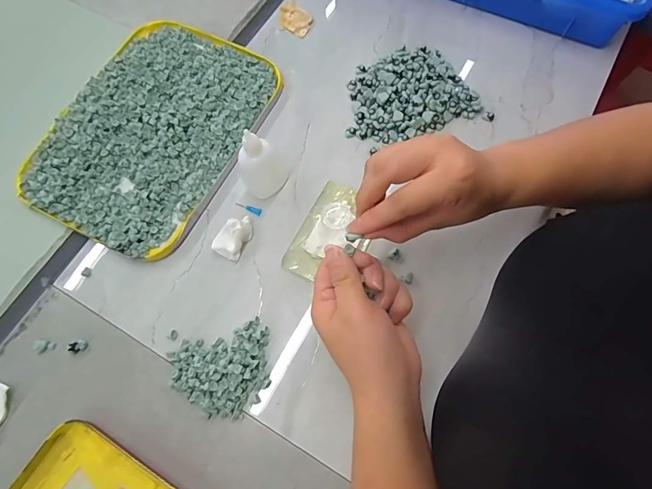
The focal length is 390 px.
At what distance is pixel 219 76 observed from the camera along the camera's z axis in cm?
44.3

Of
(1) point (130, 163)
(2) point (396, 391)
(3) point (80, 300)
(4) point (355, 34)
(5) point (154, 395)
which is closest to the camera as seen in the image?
(2) point (396, 391)

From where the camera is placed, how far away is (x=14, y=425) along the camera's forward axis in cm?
34.7

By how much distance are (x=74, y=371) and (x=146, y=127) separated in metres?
0.257

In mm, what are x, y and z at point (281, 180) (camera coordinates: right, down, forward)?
(-47, -67, 406)

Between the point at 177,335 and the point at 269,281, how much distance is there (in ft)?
0.325

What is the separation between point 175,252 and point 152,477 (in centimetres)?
19.9

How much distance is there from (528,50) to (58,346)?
23.52 inches

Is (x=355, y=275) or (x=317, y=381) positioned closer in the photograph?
(x=355, y=275)

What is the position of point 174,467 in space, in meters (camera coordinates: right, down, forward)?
(-0.128, 0.189, 0.330)

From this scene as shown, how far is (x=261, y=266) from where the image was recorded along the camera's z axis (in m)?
0.384

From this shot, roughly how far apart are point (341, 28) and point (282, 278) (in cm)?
33.3

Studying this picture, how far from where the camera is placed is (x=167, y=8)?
0.503 meters

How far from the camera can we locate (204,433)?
33.5 cm

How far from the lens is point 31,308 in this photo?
382mm

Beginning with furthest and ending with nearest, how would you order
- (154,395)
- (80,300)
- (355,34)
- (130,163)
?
(355,34)
(130,163)
(80,300)
(154,395)

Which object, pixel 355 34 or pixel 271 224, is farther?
pixel 355 34

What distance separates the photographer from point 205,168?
1.351ft

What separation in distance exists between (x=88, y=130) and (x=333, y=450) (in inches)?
16.18

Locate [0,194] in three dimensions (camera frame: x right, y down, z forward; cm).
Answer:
(-38.7, -6.0, 46.7)

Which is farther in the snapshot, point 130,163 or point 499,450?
point 130,163

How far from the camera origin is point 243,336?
1.167 ft

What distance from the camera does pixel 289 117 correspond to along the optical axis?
44.1 centimetres
